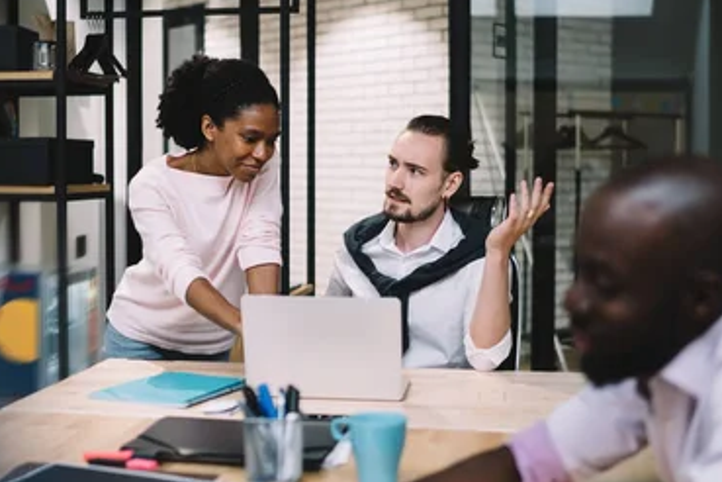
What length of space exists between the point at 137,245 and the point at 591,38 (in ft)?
6.47

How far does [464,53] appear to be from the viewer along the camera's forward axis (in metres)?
4.16

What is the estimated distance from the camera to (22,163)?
9.97ft

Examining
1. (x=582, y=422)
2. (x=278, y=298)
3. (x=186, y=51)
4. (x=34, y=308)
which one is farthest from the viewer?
(x=186, y=51)

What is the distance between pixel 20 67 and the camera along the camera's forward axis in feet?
10.2

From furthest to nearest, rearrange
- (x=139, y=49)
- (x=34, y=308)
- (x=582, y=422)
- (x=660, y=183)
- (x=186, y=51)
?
1. (x=186, y=51)
2. (x=139, y=49)
3. (x=582, y=422)
4. (x=660, y=183)
5. (x=34, y=308)

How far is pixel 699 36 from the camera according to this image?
422cm

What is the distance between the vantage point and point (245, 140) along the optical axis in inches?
93.2

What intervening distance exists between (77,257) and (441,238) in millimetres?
2007

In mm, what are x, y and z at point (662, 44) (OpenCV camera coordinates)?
(1190, -780, 4232)

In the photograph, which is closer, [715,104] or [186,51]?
[715,104]

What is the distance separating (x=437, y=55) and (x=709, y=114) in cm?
151

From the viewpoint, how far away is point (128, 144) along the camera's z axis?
3.64m

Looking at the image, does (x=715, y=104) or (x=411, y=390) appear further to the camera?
(x=715, y=104)

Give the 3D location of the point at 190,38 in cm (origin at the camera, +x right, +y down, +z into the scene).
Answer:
(-106, -126, 647)

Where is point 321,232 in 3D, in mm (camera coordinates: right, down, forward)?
(-222, -50, 5932)

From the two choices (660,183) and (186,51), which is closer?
(660,183)

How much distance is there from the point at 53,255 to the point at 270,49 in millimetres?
5777

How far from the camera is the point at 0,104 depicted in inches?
127

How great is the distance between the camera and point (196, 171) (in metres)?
2.46

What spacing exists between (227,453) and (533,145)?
3032 mm

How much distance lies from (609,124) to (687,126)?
30cm

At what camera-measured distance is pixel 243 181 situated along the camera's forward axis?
2.42m
